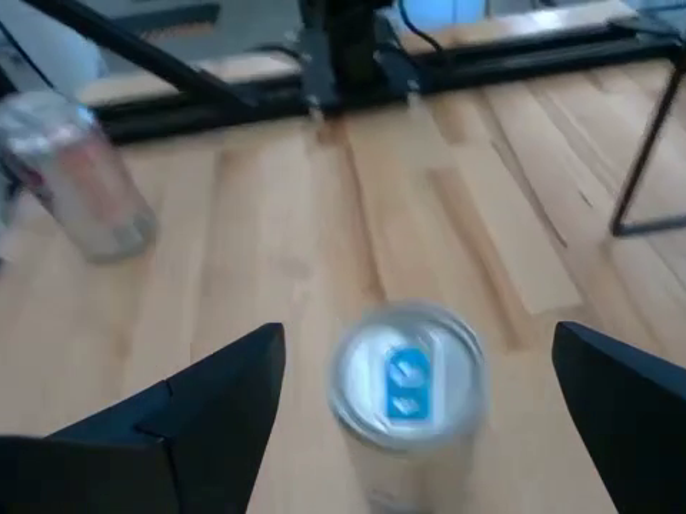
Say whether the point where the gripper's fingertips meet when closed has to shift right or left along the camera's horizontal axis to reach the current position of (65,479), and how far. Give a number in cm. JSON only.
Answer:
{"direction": "left", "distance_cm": 4.5}

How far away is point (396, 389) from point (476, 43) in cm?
53.3

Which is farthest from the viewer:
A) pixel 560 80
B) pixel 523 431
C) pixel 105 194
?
pixel 560 80

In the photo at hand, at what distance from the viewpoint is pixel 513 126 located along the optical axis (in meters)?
0.46

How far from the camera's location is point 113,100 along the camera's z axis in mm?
575

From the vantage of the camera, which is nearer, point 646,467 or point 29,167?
point 646,467

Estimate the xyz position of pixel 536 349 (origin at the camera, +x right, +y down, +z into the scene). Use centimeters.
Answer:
(12.6, 6.0, 29.2)

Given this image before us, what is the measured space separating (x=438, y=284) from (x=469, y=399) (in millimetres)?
202

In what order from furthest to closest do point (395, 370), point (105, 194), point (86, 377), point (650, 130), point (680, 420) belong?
point (105, 194) > point (86, 377) > point (650, 130) > point (395, 370) > point (680, 420)

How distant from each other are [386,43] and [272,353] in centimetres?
50.5

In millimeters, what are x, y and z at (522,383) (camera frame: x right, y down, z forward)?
(111, 78, 278)

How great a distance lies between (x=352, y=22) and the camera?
1.539ft

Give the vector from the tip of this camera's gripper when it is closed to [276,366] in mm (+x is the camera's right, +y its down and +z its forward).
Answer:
(-34, 4, -8)

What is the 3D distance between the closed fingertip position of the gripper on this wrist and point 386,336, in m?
0.05

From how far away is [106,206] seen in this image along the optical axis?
0.37 meters

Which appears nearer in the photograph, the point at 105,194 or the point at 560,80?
the point at 105,194

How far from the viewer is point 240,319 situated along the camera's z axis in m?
0.34

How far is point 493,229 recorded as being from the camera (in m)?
0.37

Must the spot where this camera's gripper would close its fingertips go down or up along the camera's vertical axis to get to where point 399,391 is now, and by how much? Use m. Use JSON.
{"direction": "down", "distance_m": 0.023}

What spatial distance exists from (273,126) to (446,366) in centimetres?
42.5

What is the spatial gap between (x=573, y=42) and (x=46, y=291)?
0.62 metres

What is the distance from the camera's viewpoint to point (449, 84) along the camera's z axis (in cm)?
51.7

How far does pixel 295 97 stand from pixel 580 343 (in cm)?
47.6

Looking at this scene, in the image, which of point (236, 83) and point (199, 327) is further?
point (236, 83)

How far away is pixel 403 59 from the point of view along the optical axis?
20.56 inches

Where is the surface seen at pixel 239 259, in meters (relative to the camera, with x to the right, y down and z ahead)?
(-0.083, 0.002, 0.386)

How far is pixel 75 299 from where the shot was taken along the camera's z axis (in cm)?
38.2
